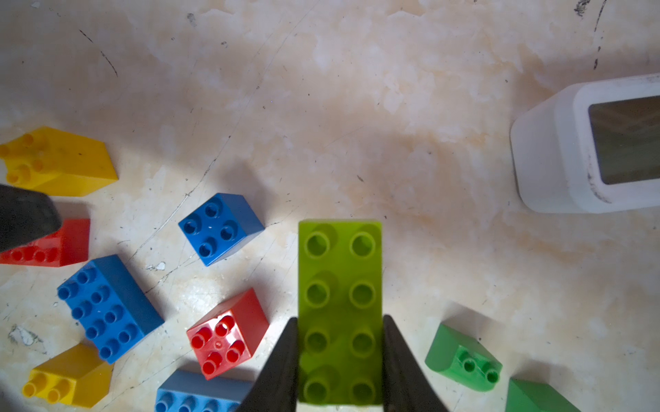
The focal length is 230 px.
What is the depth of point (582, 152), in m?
0.135
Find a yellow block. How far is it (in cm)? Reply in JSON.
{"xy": [58, 163], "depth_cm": 14.5}
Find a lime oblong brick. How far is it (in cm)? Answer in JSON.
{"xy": [340, 246], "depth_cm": 8.1}
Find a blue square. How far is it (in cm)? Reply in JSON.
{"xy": [118, 316], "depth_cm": 16.0}
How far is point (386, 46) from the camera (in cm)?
18.4
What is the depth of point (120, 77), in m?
0.184
